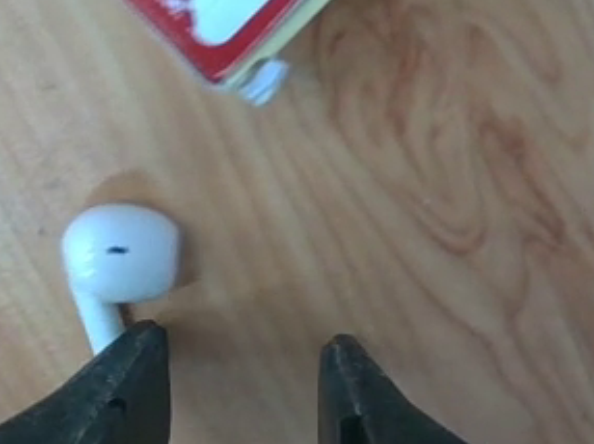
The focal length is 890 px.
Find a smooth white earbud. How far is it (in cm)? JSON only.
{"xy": [121, 239], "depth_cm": 14.1}
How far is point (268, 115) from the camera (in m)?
0.14
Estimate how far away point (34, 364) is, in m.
0.15
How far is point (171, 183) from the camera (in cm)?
14.1
